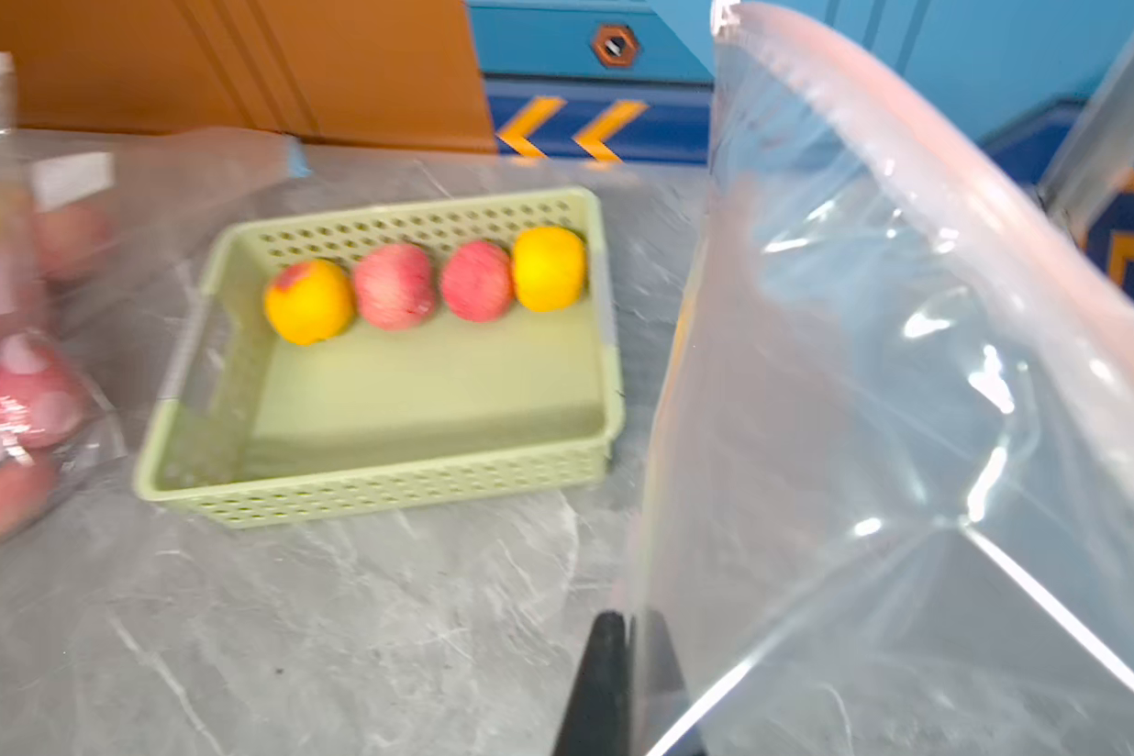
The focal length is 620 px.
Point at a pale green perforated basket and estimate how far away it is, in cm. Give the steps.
Pixel: (443, 411)
Edge pixels: (351, 210), (388, 508)
Size in pixels = sqrt((388 - 351)^2 + (508 - 210)^2) = 300 px
True size ≈ 22.2 cm
Depth = focal length * true size / size in pixels = 620 * 22.2 / 300 = 45.9 cm
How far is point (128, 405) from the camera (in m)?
0.49
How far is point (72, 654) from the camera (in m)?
0.39
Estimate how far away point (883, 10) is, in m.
0.52
